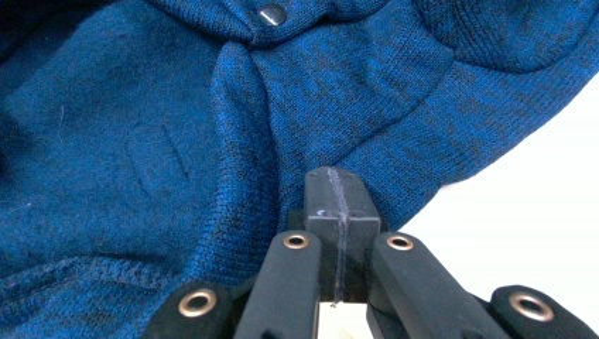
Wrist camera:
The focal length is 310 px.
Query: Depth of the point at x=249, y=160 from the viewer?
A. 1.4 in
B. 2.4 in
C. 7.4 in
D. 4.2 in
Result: D
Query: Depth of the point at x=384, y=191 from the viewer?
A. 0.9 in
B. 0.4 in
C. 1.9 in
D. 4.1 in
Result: D
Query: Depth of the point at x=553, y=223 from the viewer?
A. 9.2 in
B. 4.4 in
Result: B
